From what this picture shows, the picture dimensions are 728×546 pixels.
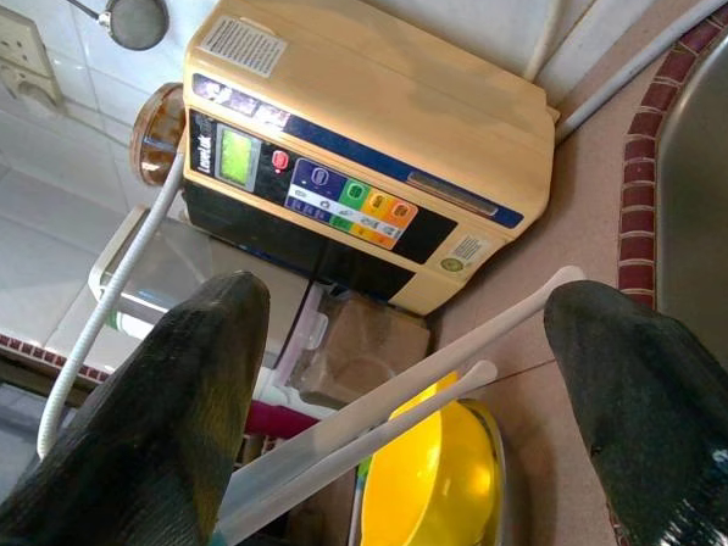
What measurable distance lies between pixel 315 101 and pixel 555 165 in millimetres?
204

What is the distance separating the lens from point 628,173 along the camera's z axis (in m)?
0.295

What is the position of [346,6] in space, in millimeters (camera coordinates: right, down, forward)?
(-14, -208, 373)

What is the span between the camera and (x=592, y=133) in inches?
13.93

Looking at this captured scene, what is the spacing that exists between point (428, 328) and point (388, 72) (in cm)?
27.5

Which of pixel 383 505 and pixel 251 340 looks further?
pixel 383 505

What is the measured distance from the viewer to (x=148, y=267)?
488 mm

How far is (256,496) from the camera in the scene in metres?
0.108

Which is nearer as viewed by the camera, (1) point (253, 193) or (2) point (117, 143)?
(1) point (253, 193)

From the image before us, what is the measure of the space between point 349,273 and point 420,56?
0.688 ft

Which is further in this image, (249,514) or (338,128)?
(338,128)

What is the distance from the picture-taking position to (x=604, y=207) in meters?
0.307

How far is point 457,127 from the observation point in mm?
338

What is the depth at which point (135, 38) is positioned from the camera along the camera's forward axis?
19.47 inches

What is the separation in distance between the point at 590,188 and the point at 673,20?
11.6 cm

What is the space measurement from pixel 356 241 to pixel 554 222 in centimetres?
16.1

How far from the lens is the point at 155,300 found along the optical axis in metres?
0.482

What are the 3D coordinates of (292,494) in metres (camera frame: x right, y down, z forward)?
(-0.017, 0.053, 0.116)

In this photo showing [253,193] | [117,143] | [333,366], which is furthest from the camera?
[117,143]

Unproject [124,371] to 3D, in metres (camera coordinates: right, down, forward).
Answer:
(-0.032, 0.013, 0.065)

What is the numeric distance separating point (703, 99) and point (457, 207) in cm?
15.9

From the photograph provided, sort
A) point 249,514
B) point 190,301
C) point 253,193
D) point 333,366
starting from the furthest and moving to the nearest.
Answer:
1. point 333,366
2. point 253,193
3. point 249,514
4. point 190,301

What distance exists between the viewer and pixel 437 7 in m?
0.396
